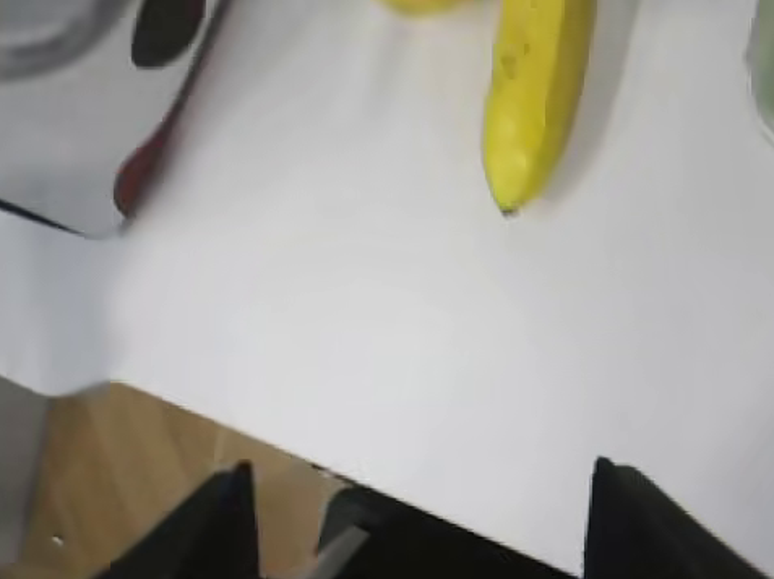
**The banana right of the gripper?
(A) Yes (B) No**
A

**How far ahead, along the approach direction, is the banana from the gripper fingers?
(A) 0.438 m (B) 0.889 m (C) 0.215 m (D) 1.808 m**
C

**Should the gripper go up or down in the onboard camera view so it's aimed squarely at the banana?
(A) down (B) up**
B

